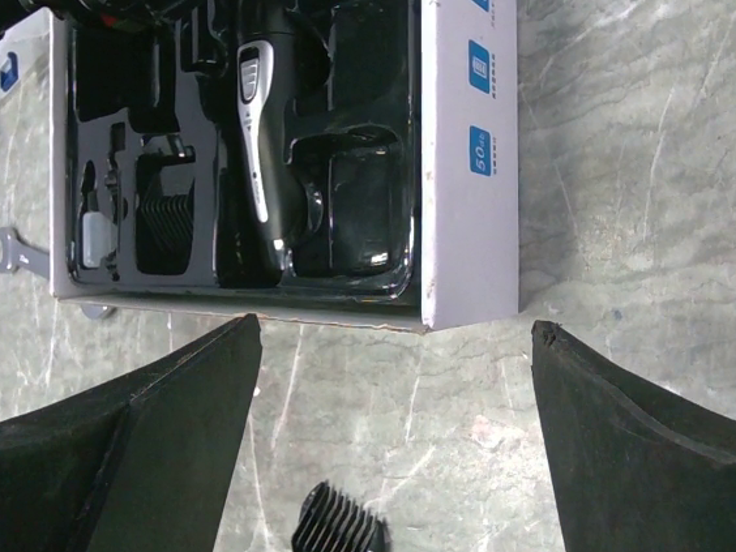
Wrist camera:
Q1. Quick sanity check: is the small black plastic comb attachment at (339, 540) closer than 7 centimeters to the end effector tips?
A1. No

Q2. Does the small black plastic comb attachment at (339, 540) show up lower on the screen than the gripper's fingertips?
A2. Yes

